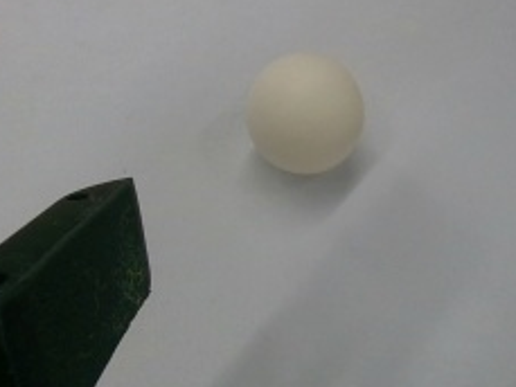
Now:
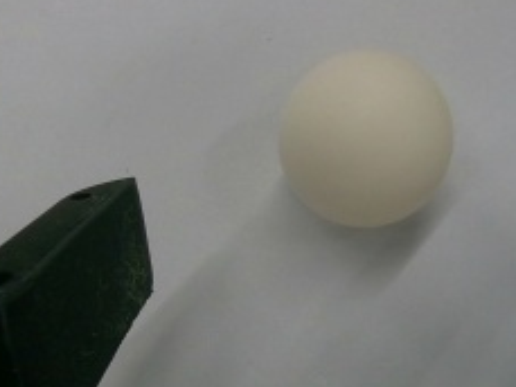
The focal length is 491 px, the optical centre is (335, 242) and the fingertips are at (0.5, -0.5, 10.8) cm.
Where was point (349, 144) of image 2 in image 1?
[292, 113]
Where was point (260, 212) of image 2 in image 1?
[238, 177]
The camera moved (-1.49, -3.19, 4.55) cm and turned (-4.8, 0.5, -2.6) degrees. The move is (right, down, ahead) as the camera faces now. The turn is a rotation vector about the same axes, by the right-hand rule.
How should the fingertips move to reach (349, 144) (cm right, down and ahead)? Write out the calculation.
In image 1: (292, 113)
Lens distortion: small
Without the rotation = (292, 113) rotated by (4.8, -0.5, 2.6) degrees = (293, 66)
Disparity in y = 66 - 144 = -78 px
Pixels from centre = 66 - 242 = -176 px
Depth = (focal length * move down - pixels from centre * move ahead) / disparity = (491 * (-3.19) - (-176) * 4.55) / (-78) = (-1566.29 - (-800.8)) / (-78) = -765.49 / (-78) = 9.8 cm
Right of the camera = (x - centre x) * depth / focal length = (349 - 335) * 9.8 / 491 = 0.3 cm
Down from the camera = (y - centre y) * depth / focal length = (144 - 242) * 9.8 / 491 = -2.0 cm
Offset = (right, down, depth) - fingertips = (0.3, -2.0, 9.8) - (0.5, -0.5, 10.8) = (-0.2, -1.5, -1.0) cm
Between the fingers? maybe
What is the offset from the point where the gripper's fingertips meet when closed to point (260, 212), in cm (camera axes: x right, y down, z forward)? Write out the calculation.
In image 1: (238, 177)
Lens distortion: small
Without the rotation = (238, 177) rotated by (4.8, -0.5, 2.6) degrees = (236, 130)
Disparity in y = 130 - 212 = -82 px
Pixels from centre = 130 - 242 = -112 px
Depth = (focal length * move down - pixels from centre * move ahead) / disparity = (491 * (-3.19) - (-112) * 4.55) / (-82) = (-1566.29 - (-509.6)) / (-82) = -1056.69 / (-82) = 12.9 cm
Right of the camera = (x - centre x) * depth / focal length = (260 - 335) * 12.9 / 491 = -2.0 cm
Down from the camera = (y - centre y) * depth / focal length = (212 - 242) * 12.9 / 491 = -0.8 cm
Offset = (right, down, depth) - fingertips = (-2.0, -0.8, 12.9) - (0.5, -0.5, 10.8) = (-2.5, -0.3, 2.1) cm
Between the fingers? no
